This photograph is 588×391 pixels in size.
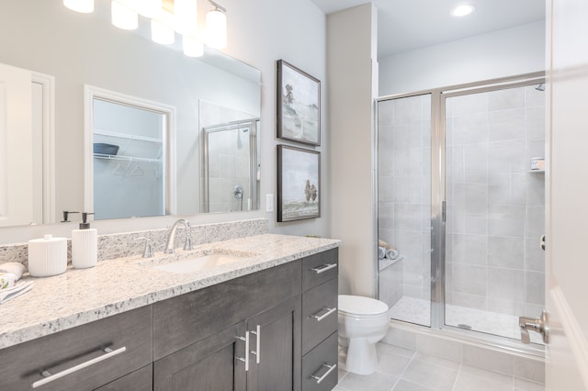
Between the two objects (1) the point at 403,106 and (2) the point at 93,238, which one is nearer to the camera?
(2) the point at 93,238

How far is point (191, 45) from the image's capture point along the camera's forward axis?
1.66 meters

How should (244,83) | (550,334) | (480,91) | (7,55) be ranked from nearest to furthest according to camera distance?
(550,334), (7,55), (244,83), (480,91)

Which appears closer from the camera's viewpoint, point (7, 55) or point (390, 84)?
point (7, 55)

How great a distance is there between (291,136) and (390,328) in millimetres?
1653

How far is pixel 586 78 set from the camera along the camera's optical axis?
341mm

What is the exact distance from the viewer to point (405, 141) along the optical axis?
277cm

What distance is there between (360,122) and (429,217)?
946 mm

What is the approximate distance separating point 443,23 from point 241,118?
2134 millimetres

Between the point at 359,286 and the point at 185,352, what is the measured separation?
1903 millimetres

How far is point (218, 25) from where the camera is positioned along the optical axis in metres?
1.71

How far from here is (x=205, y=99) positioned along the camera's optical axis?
5.66 feet

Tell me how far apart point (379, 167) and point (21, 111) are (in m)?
2.32

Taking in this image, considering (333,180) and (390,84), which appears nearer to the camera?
(333,180)

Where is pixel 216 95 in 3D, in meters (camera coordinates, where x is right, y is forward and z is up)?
(-0.42, 1.79, 0.54)

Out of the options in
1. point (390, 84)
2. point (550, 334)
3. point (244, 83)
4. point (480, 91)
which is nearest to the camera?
point (550, 334)

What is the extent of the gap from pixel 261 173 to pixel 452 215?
1724 mm

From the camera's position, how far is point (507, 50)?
2965mm

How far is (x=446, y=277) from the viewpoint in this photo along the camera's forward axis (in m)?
2.68

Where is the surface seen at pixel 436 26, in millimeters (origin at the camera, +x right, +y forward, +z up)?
(1260, 2914, 1495)

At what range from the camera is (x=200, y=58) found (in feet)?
5.59

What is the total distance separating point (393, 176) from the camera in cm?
278

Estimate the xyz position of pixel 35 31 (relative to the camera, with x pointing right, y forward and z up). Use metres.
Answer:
(-0.88, 1.12, 0.55)
